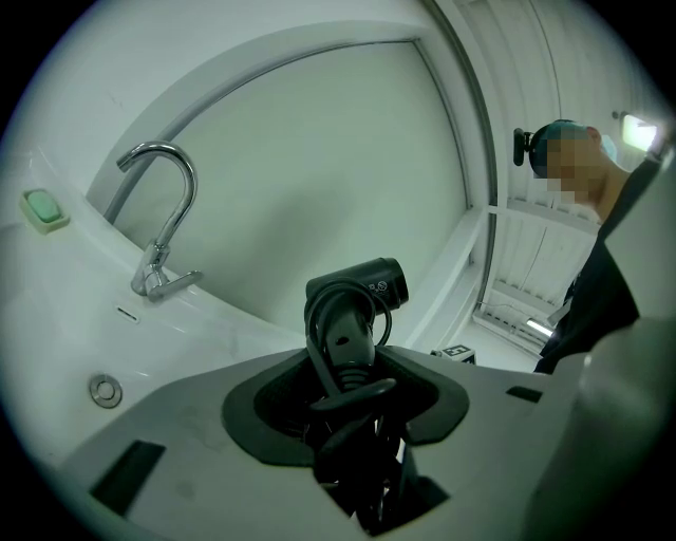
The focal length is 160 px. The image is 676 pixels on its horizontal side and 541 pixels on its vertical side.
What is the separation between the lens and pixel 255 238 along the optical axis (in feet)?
1.536

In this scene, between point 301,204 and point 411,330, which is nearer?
point 301,204

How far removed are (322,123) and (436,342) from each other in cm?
224.4

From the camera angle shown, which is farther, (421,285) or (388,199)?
(421,285)

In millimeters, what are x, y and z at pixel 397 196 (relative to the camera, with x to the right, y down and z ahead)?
(290, -379, 750)

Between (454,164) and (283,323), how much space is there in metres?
1.610

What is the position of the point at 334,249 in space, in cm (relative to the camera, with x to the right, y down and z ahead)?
(-2.7, -8.3, 65.5)

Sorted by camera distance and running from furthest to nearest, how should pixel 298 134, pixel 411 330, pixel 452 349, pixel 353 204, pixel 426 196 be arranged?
pixel 411 330 → pixel 426 196 → pixel 353 204 → pixel 298 134 → pixel 452 349

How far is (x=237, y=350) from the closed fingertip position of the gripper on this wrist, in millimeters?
354

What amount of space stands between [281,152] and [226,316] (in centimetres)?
49.9

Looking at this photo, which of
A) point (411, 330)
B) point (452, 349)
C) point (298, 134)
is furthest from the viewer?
point (411, 330)

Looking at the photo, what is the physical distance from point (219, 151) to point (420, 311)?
4.614 feet

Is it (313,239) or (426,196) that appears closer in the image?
(313,239)

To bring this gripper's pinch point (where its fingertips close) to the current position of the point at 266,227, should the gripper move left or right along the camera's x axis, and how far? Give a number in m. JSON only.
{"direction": "left", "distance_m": 0.246}

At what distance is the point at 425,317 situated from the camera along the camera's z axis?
1108 mm

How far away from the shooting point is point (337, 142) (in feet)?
1.615

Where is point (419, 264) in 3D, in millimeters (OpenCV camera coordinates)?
(584, -38, 1110)

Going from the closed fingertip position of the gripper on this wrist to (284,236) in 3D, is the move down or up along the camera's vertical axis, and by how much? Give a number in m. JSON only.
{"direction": "up", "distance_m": 0.168}

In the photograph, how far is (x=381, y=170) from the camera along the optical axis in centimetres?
64.1

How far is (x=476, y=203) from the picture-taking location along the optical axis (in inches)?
49.44

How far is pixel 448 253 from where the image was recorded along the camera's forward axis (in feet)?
4.059

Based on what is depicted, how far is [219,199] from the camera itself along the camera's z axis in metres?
0.369

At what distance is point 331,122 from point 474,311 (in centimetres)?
428.6

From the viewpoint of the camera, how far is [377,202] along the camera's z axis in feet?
2.272

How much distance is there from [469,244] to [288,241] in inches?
59.91

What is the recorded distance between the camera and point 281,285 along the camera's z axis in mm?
577

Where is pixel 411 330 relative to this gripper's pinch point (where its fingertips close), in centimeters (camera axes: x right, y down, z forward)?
(51.8, 39.8, 98.4)
